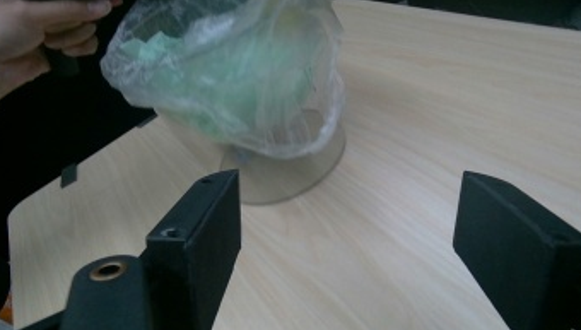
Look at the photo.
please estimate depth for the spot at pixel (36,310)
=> ~352 mm.
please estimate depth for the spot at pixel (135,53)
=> ~305 mm.
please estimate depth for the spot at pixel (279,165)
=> ~378 mm.
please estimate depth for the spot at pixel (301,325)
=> ~252 mm.
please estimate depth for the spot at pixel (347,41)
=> ~520 mm.
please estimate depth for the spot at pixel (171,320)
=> ~72 mm.
